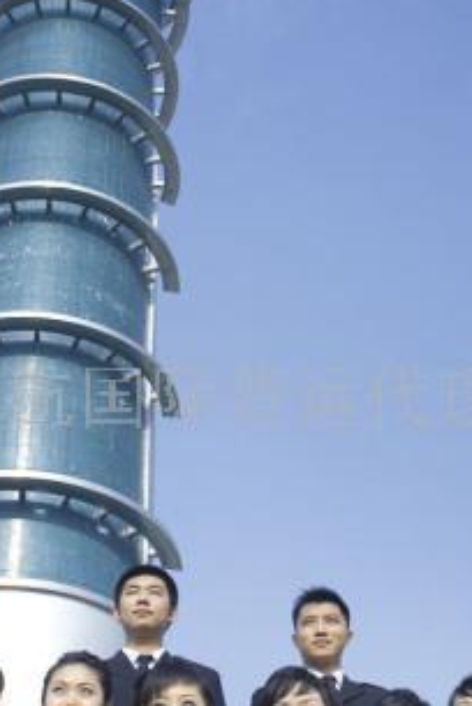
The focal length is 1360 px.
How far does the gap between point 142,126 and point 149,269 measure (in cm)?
300

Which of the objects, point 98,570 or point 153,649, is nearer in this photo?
point 153,649

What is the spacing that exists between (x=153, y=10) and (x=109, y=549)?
13.0 m

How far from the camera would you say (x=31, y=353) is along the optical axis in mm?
23695

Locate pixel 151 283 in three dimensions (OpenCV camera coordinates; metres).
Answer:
(-1.64, -1.33, 26.40)

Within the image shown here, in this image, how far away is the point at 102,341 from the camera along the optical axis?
79.4 ft

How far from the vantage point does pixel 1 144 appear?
26180 mm

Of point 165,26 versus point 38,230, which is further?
point 165,26

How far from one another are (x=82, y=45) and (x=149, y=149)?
7.87 ft

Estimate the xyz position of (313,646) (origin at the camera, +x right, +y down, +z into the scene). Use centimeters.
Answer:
(39, 147, 671)

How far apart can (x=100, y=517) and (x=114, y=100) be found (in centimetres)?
855

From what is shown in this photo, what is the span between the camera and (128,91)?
27574 mm

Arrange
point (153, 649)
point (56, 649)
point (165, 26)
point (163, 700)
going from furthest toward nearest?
point (165, 26), point (56, 649), point (153, 649), point (163, 700)

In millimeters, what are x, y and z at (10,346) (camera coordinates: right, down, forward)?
(-3953, -113, 23791)

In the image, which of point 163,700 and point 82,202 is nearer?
point 163,700

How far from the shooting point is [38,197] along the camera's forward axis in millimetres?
25270

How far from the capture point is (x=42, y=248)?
2477 centimetres

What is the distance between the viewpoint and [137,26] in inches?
1114

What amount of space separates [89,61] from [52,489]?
928cm

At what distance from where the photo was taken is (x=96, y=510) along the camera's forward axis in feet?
74.7

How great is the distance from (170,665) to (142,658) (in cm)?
138

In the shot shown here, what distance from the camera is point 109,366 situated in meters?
24.4

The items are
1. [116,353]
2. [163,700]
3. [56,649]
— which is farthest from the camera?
[116,353]
